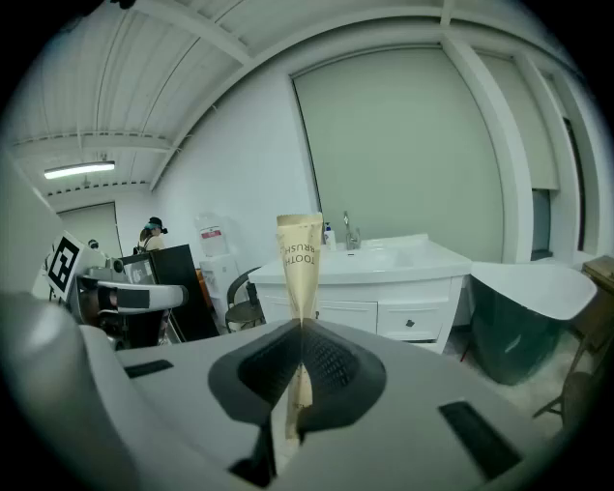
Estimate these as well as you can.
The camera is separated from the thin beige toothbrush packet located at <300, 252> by 129 mm.
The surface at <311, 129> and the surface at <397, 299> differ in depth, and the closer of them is the surface at <397, 299>.
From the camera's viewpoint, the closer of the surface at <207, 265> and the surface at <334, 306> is the surface at <334, 306>.
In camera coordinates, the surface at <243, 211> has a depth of 1320 mm.
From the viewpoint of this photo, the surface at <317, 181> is 1142 mm away.
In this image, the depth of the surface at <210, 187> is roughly 1464 mm.
